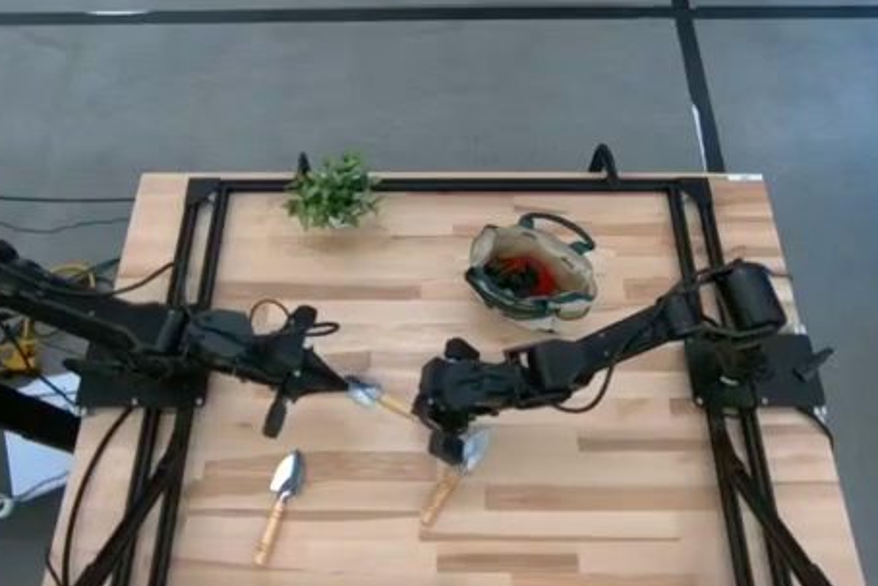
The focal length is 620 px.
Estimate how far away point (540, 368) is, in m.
0.791
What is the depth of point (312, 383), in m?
0.846
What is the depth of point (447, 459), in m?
0.841
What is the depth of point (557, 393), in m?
0.780
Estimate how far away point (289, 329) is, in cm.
80.0
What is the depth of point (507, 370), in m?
0.791
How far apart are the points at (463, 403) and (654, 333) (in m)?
0.244
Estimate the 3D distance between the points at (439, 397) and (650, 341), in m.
0.282
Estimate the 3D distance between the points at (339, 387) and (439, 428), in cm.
15.2
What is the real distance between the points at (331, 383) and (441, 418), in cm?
16.5
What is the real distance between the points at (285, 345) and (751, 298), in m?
0.554
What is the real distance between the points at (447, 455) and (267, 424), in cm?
24.3
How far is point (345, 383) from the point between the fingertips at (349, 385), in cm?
0.9
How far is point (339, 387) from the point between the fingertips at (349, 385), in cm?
1.7
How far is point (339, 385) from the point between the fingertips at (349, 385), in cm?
1.8
